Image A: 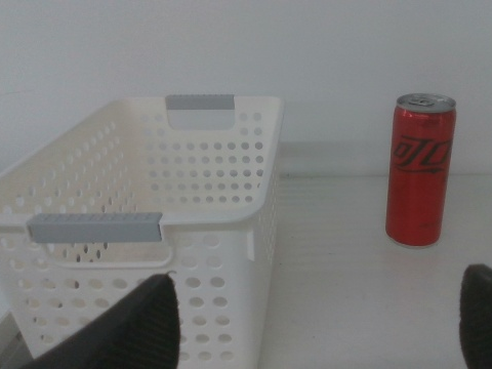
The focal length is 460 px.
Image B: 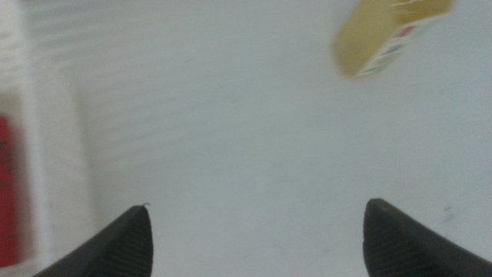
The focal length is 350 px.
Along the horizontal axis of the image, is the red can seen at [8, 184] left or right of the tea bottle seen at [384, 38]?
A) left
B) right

A) left

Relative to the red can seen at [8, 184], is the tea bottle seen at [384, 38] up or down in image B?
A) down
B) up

B) up

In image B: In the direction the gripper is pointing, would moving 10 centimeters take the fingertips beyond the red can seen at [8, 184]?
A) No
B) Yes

A) No

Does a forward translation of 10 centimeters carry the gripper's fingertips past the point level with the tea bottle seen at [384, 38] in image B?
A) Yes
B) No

B) No

